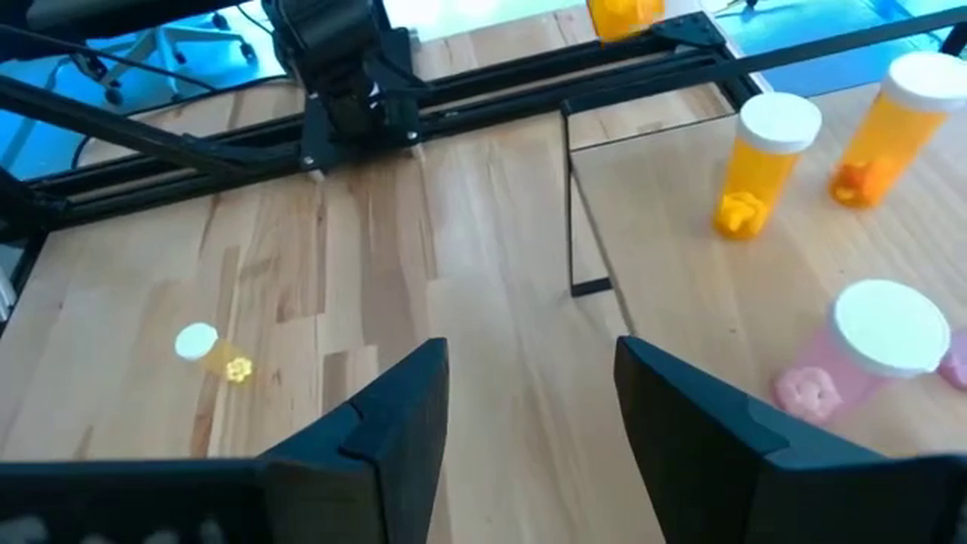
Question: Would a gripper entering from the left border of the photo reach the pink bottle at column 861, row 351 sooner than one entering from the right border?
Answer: no

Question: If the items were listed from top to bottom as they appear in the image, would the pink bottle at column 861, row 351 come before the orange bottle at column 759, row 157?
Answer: no

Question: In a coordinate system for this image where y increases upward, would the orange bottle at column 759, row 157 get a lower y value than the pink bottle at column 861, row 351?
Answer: no

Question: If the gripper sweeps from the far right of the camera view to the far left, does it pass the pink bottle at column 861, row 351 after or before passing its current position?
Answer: before

